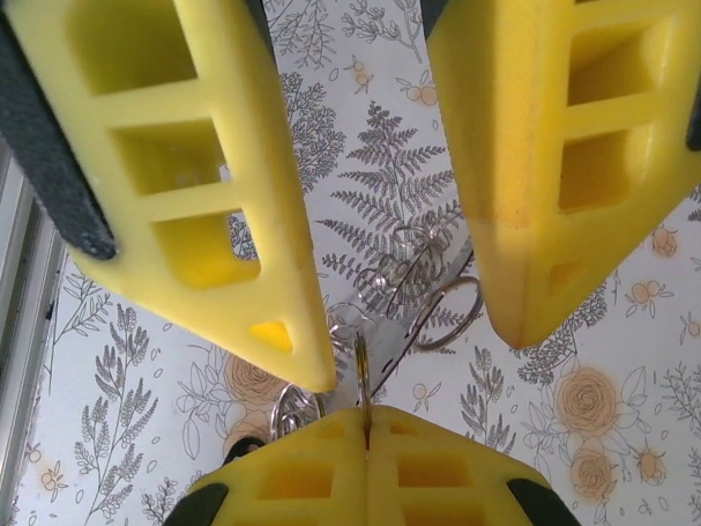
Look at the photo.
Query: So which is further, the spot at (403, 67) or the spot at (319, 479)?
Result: the spot at (403, 67)
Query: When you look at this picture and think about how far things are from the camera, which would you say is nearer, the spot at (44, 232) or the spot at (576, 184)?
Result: the spot at (576, 184)
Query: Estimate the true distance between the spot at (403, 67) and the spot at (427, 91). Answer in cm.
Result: 2.2 cm
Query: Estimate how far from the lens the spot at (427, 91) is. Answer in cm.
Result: 28.3 cm
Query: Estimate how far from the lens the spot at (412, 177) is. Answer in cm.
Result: 27.4 cm
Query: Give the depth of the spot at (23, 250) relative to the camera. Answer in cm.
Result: 25.1 cm
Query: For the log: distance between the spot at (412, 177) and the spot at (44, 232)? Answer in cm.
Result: 21.4 cm
